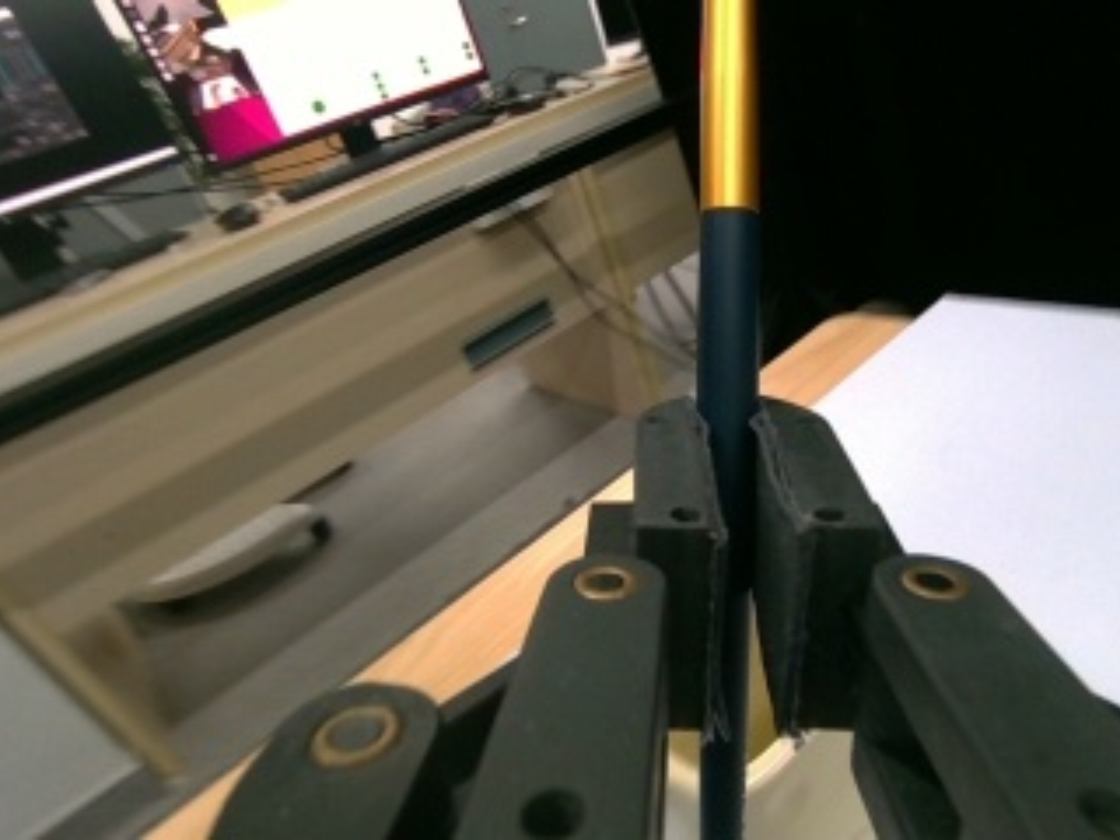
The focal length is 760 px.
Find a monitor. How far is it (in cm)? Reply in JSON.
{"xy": [285, 71], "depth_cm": 145.3}
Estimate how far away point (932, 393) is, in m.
0.463
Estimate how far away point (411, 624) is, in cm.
145.2
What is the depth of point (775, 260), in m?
1.338
